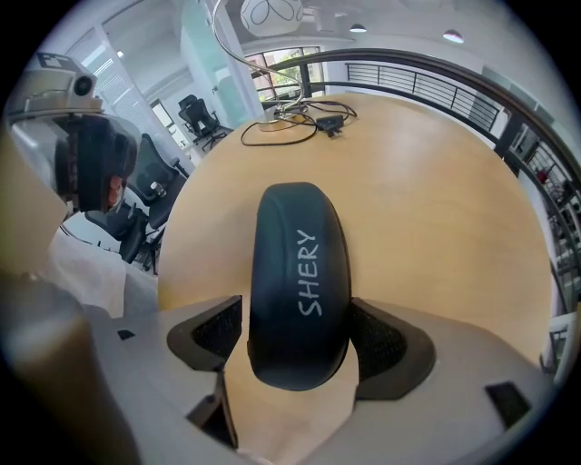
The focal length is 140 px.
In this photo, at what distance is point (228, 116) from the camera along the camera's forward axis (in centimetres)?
169.5

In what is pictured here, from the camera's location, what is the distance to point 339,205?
0.542 feet

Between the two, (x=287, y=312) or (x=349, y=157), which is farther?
(x=349, y=157)

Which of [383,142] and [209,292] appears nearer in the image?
[209,292]

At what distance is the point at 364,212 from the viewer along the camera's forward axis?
153 mm

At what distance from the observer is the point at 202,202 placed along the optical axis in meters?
0.236

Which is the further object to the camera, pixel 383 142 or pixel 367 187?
pixel 383 142

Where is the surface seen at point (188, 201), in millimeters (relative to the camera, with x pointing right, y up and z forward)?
(-226, 68, 255)

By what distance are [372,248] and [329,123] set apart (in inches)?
10.82

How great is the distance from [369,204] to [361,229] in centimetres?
3.7

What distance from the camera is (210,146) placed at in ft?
6.928

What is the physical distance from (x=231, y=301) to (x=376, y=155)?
28.0 centimetres

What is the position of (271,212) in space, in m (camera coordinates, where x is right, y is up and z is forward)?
(-0.015, 0.015, 0.105)

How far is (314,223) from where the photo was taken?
0.100 m

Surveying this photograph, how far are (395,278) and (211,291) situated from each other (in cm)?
20.7

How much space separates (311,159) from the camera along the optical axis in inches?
8.63

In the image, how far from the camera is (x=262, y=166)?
241 mm

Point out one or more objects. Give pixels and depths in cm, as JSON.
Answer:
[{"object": "case", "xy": [299, 264], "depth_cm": 8.8}]
